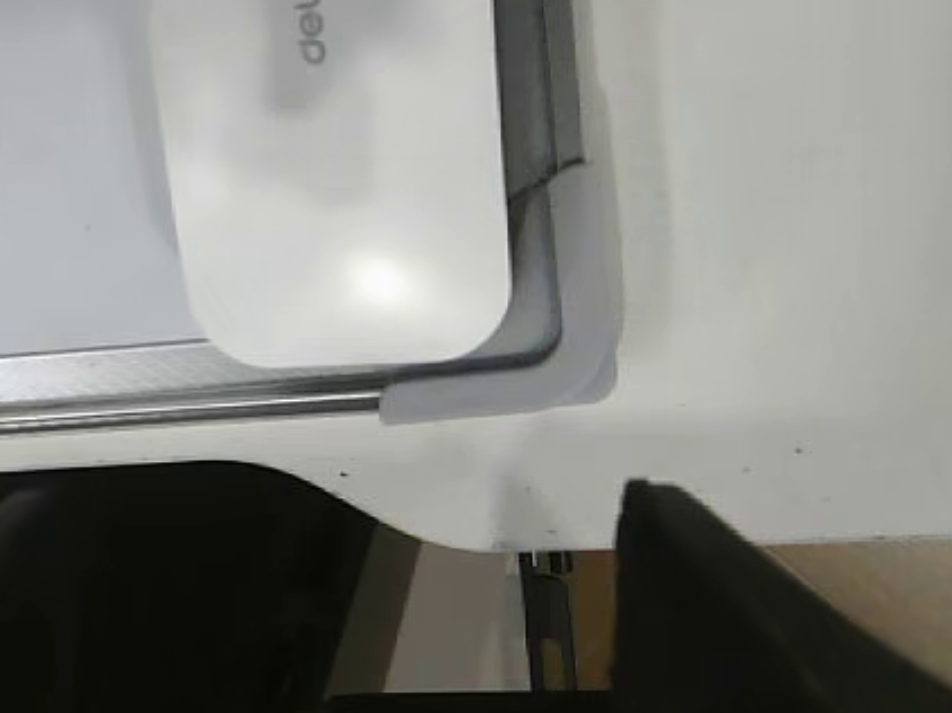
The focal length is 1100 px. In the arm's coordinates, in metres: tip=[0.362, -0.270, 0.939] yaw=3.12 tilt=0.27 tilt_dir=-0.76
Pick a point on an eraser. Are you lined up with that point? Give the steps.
Eraser: pixel (332, 77)
Going straight down, the gripper lands at: (421, 355)
Offset right in the picture ≈ -0.016 m
Offset up in the picture ≈ 0.050 m
Picture right, in the arm's axes = (cos(yaw), sin(yaw)) = (cos(3.12), sin(3.12)) = (-1.000, 0.022)
Picture up, in the arm's axes = (-sin(yaw), cos(yaw)) = (-0.022, -1.000)
Move = offset right × picture right + offset up × picture up = -0.016 × (-1.000, 0.022) + 0.050 × (-0.022, -1.000) = (0.015, -0.050) m
Target = tip + move = (0.362, -0.270) + (0.015, -0.050) = (0.377, -0.320) m
Length of the move = √(0.015² + (-0.050)²) = 0.052 m
Lined up (within 0.02 m)? 0.052 ≥ 0.02, so no
